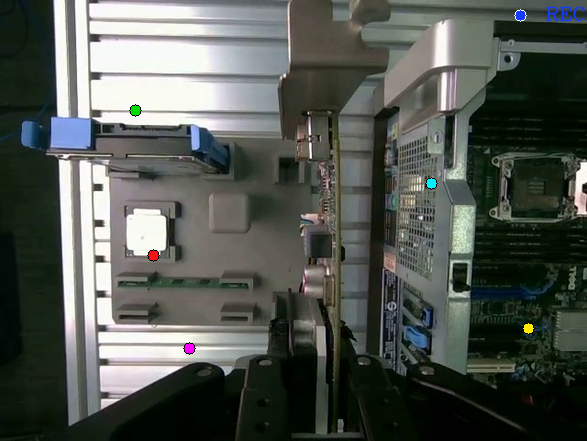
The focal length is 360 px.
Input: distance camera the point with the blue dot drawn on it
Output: The camera is 38.9 cm from the point with the blue dot drawn on it.
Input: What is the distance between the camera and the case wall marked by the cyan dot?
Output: That's 27.1 cm.
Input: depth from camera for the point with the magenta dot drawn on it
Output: About 40.9 cm.
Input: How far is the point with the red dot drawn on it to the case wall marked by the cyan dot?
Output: About 28.3 cm, straight-line.
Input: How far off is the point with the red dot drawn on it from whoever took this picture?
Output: 38.2 cm.
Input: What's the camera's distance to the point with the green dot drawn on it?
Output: It's roughly 39.2 cm from the lens.
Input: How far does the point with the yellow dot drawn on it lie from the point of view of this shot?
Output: Somewhere near 39.6 cm.
